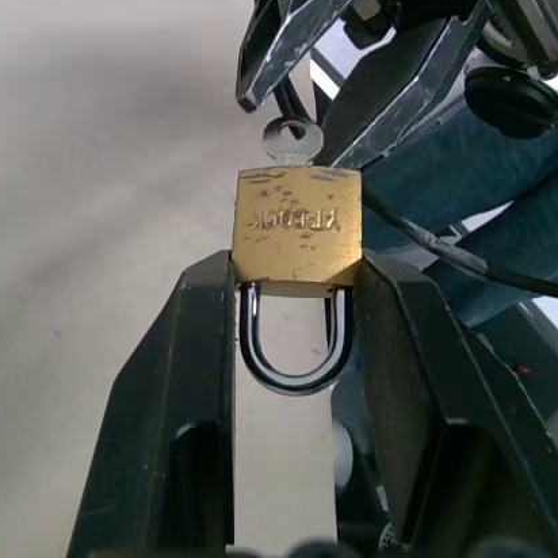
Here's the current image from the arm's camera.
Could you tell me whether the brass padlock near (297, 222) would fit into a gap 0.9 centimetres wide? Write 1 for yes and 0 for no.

0

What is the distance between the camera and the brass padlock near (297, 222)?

Its depth is about 9.7 centimetres.

